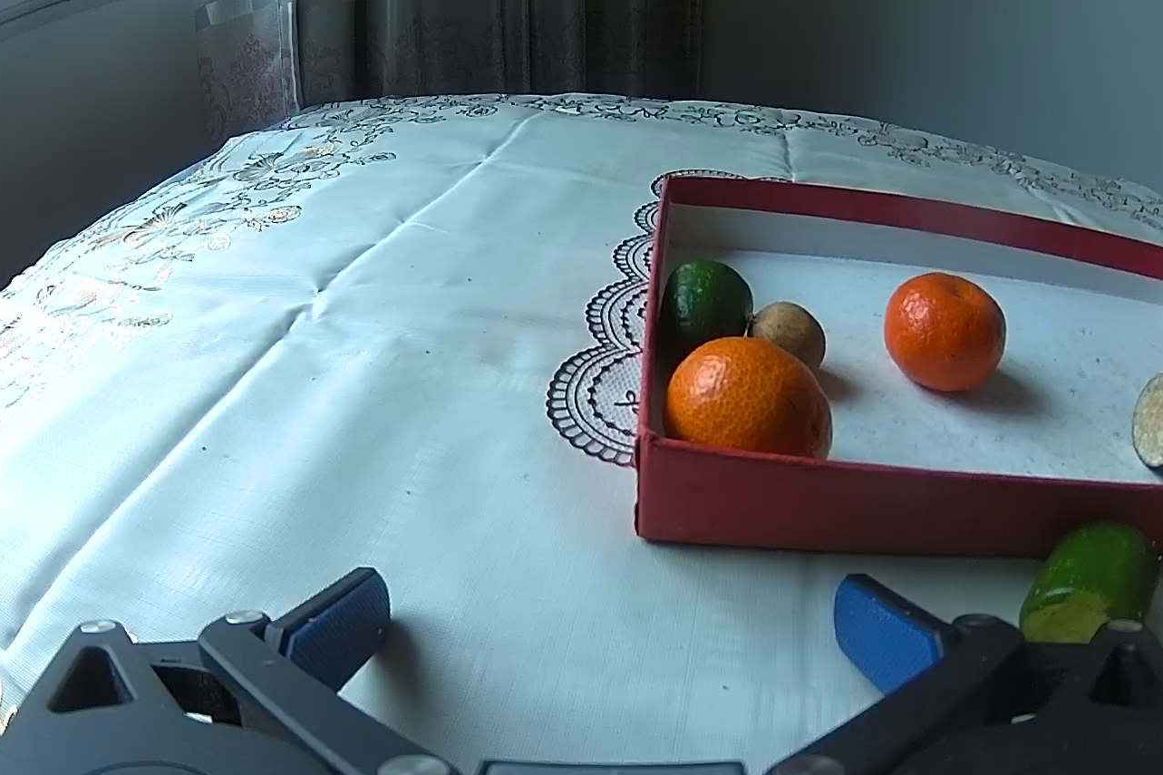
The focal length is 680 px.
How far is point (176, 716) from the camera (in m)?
0.061
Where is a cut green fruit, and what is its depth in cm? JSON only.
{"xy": [1097, 578], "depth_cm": 12.0}
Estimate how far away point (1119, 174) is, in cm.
86.0
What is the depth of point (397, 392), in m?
0.215
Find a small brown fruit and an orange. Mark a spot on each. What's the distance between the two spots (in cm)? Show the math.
Small brown fruit: pixel (785, 324), depth ≈ 20.6 cm
Orange: pixel (740, 394), depth ≈ 15.3 cm
Difference in the image plane ≈ 3.4 cm
Depth difference = 20.6 - 15.3 = 5.3 cm
Distance = √(difference in the image plane² + depth difference²) = √(3.4² + 5.3²) = 6.3 cm
